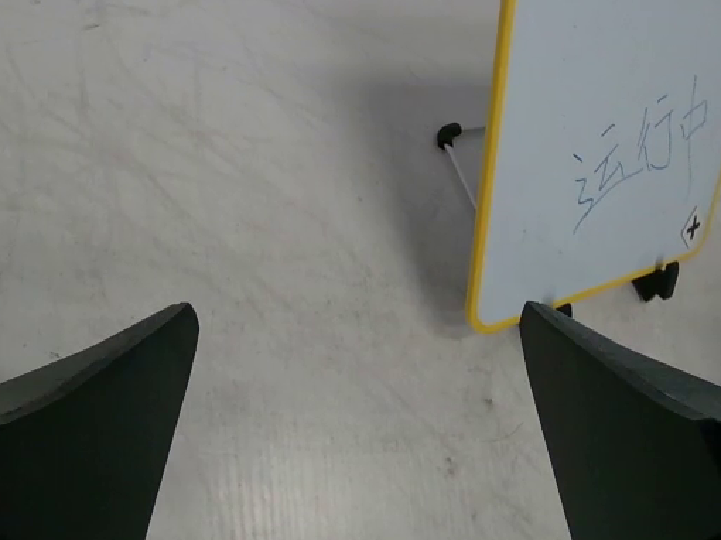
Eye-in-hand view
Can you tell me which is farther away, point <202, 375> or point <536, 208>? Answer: point <536, 208>
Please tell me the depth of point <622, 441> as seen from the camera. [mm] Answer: 95 millimeters
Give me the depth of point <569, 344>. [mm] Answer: 118 millimeters
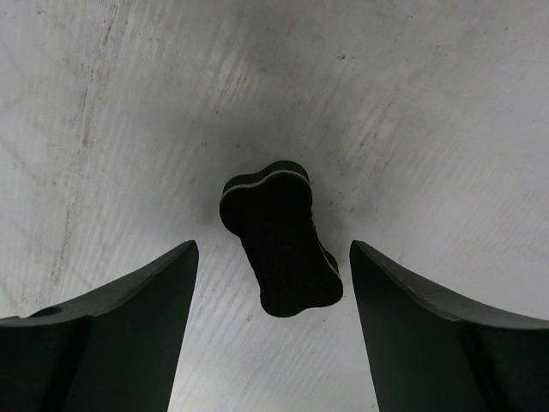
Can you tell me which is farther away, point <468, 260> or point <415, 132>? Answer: point <468, 260>
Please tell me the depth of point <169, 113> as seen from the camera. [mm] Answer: 140 millimeters
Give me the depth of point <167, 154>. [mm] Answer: 147 millimeters
